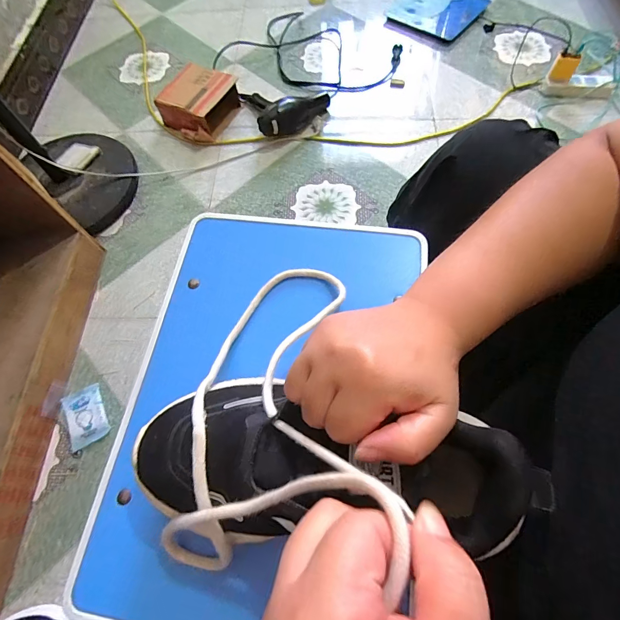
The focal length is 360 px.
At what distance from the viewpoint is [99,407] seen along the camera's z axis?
740 mm

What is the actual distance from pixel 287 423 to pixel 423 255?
21.0 cm

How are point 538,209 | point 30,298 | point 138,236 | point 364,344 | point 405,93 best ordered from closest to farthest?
point 364,344
point 538,209
point 30,298
point 138,236
point 405,93

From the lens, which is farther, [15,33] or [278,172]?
[15,33]

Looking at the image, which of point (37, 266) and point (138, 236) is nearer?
point (37, 266)

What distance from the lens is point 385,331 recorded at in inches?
7.97

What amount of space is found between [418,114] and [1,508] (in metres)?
1.321

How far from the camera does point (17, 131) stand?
845mm

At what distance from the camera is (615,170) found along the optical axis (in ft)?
0.789

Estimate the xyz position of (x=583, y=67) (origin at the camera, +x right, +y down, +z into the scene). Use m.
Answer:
(0.791, -0.702, 1.052)

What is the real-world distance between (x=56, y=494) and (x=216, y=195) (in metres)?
0.742

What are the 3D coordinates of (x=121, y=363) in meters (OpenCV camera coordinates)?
(-0.409, 0.115, 0.790)

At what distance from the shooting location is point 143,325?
2.721ft

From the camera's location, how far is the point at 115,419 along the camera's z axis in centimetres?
74.4

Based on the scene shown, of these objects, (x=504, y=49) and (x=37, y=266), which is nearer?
(x=37, y=266)

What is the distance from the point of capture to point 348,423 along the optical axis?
18.7 cm

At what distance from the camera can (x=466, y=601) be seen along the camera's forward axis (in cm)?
10.9

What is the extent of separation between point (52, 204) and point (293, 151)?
0.596 meters

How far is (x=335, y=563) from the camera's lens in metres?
0.115

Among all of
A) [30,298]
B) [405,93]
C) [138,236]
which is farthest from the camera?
[405,93]

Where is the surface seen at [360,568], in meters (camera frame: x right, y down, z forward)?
(0.016, 0.081, 0.114)

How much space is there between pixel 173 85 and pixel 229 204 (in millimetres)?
401
